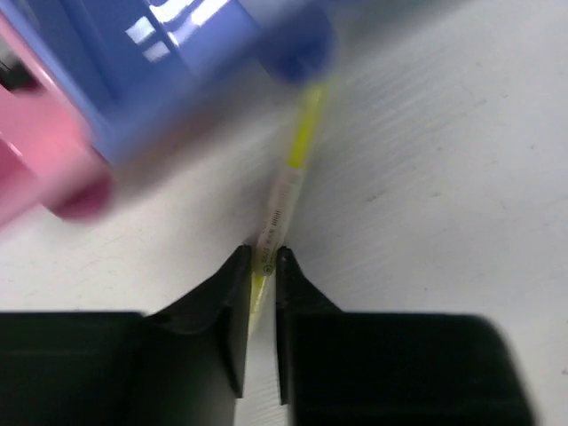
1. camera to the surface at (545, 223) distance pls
Depth: 14.3 cm.
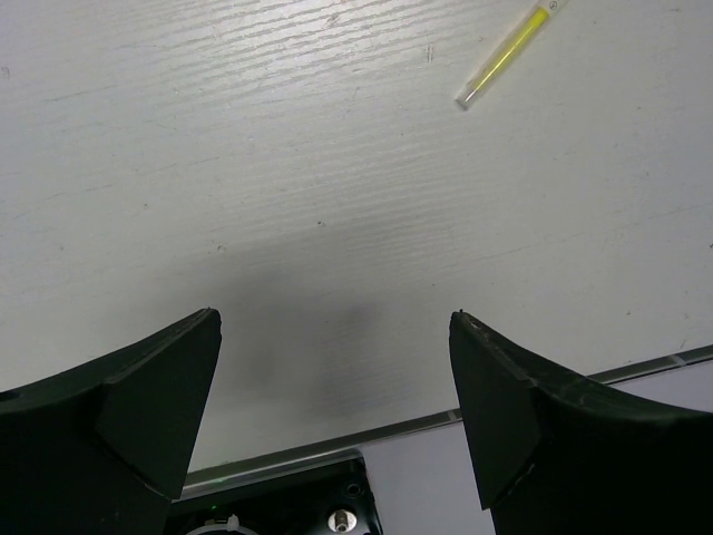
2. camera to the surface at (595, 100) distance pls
Depth: 22.3 cm.
